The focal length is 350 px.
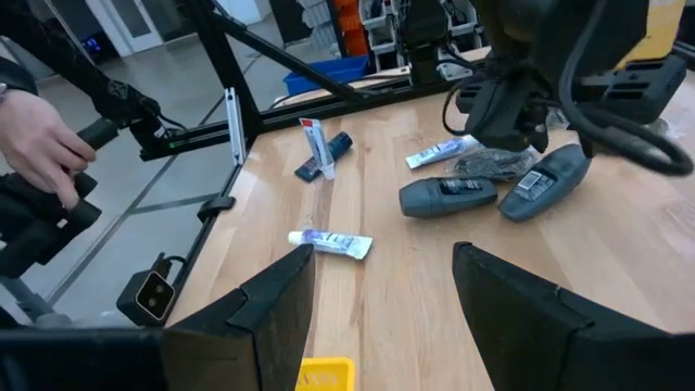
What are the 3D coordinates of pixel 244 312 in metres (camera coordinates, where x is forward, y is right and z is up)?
(0.063, -0.019, -0.021)

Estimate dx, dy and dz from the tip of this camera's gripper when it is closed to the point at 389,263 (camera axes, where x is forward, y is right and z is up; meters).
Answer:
(0.270, 0.034, -0.052)

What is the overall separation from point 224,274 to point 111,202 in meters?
2.70

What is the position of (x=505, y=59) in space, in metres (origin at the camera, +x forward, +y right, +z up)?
(0.293, 0.132, 0.116)

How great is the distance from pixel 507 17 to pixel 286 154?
46.4 cm

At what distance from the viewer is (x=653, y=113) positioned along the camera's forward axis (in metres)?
0.25

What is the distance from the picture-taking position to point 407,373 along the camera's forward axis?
28.5cm

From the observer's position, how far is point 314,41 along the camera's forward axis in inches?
110.41

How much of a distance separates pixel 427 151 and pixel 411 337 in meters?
0.28

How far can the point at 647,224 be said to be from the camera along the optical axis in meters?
0.33

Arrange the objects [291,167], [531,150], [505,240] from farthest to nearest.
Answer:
[291,167], [531,150], [505,240]

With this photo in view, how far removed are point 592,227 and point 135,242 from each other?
230.6cm

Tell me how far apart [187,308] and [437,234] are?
0.30 metres

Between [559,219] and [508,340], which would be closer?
[508,340]

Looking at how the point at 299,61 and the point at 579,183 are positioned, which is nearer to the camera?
the point at 579,183

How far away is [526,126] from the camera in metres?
0.29

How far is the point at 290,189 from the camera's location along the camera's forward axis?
54.4 cm

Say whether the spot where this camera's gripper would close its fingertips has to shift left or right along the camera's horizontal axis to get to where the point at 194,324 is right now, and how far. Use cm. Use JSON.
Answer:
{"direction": "left", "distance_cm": 3.6}

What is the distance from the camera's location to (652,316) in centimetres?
26.9

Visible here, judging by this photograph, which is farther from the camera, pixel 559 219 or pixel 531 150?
pixel 531 150

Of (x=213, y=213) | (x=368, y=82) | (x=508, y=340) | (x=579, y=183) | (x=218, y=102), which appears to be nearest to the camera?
(x=508, y=340)

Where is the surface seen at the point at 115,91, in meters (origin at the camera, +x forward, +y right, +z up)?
(0.676, -0.452, 0.206)

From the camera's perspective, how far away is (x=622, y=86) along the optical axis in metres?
0.26

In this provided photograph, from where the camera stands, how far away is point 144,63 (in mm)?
5173

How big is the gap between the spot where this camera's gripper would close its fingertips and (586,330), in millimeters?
60

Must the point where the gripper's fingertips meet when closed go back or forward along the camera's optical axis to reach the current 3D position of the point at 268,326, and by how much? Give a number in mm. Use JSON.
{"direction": "back", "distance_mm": 46}

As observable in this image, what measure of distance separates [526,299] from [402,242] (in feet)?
1.09
